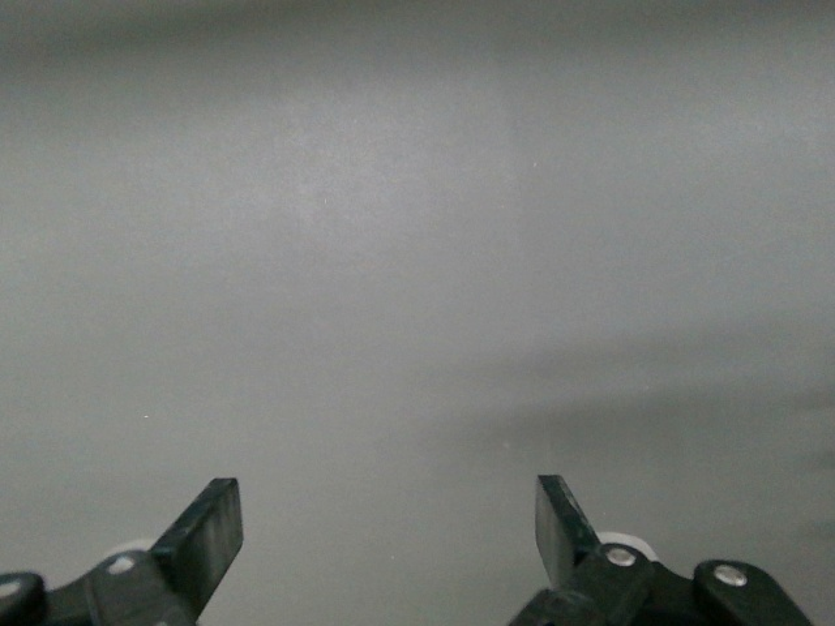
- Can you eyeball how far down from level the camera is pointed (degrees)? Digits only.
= 82
